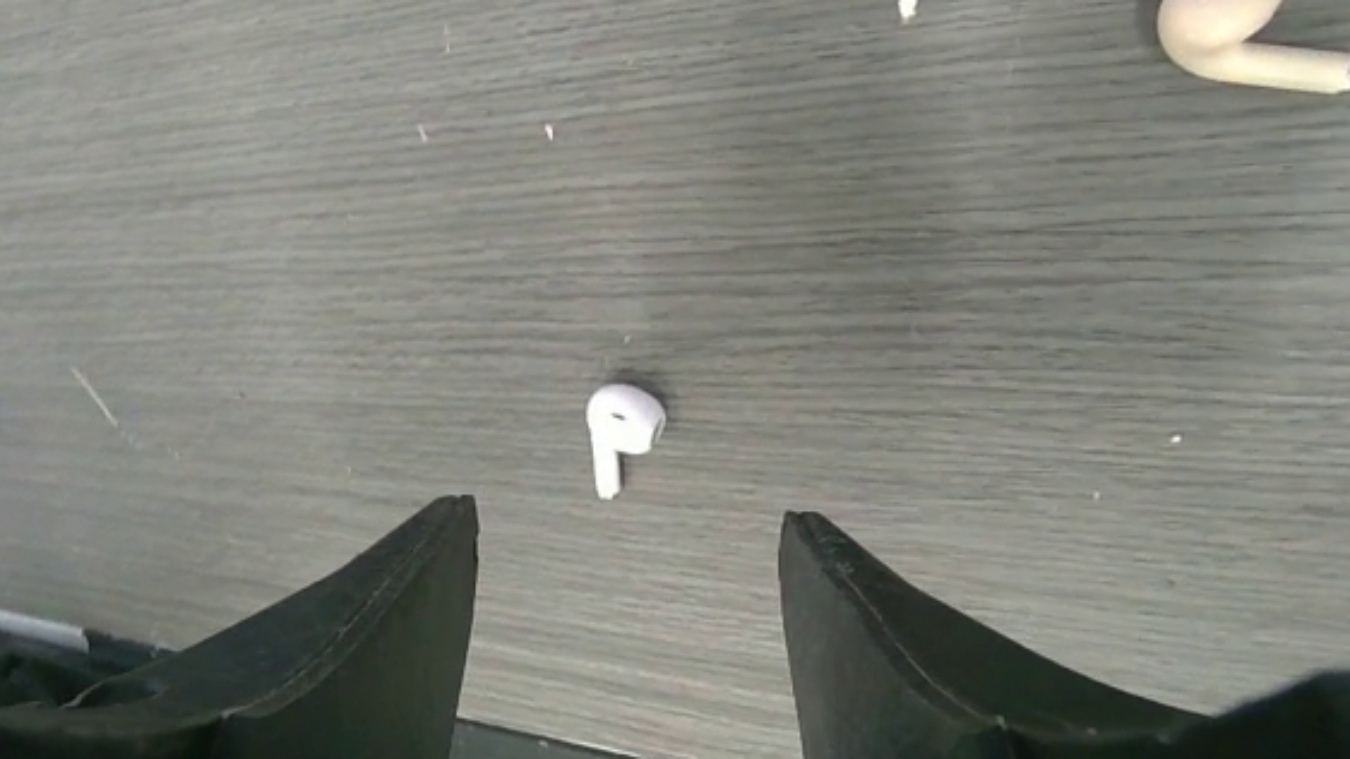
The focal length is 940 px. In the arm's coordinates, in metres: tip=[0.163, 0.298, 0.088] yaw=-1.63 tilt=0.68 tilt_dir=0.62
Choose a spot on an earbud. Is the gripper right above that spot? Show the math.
Earbud: at (1219, 6)
Going straight down, the gripper lands at: (777, 404)
Offset right in the picture: about 0.070 m
Offset up in the picture: about 0.080 m
Picture right, in the arm's axes = (cos(yaw), sin(yaw)) = (cos(-1.63), sin(-1.63)) = (-0.059, -0.998)
Picture up, in the arm's axes = (-sin(yaw), cos(yaw)) = (0.998, -0.059)
Move = offset right * picture right + offset up * picture up = 0.070 * (-0.059, -0.998) + 0.080 * (0.998, -0.059) = (0.076, -0.075) m
Target = tip + move = (0.163, 0.298) + (0.076, -0.075) = (0.239, 0.223) m
Length of the move = sqrt(0.076^2 + (-0.075)^2) = 0.107 m
Lined up (within 0.02 m)? 0.107 >= 0.02, so no
